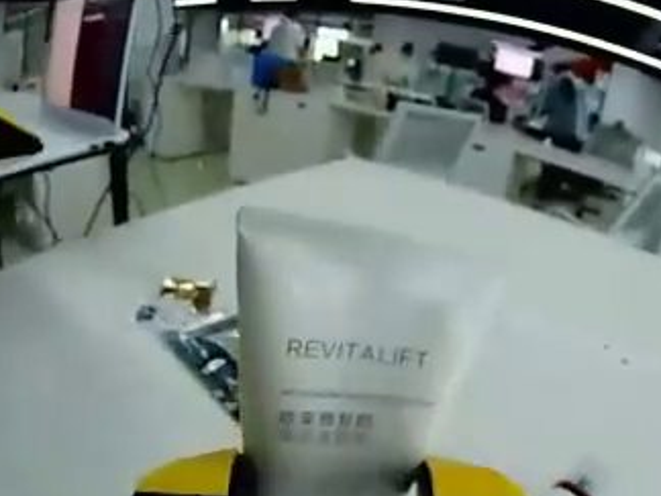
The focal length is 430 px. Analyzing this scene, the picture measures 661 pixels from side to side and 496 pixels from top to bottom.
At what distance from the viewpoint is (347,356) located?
0.296 ft

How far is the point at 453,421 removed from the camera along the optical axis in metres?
0.336

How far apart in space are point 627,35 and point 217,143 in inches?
190.16

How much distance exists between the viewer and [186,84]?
342.8cm

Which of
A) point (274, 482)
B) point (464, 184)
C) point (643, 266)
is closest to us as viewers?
point (274, 482)

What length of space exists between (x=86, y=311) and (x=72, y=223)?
1.648 metres

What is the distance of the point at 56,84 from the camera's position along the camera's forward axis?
0.655 m

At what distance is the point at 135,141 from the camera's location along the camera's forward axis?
614mm

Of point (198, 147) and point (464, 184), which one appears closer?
point (464, 184)

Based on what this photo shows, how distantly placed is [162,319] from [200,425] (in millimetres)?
148

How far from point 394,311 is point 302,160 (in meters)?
2.835

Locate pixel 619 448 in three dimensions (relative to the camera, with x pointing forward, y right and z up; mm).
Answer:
(304, 269, -185)

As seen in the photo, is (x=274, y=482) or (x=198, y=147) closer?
(x=274, y=482)

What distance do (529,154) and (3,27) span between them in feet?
16.679

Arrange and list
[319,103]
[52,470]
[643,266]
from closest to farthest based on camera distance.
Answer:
1. [52,470]
2. [643,266]
3. [319,103]

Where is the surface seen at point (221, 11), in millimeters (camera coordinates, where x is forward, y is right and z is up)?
(4859, -1411, 3065)

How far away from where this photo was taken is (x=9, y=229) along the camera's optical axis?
1569 mm

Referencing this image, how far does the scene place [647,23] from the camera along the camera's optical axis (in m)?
3.578

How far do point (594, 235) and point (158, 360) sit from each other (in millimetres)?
947

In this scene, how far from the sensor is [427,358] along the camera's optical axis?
0.310 feet

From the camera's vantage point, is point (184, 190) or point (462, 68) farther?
point (462, 68)

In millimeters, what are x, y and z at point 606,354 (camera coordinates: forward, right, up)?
(445, 342, -130)

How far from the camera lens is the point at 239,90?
2985 mm
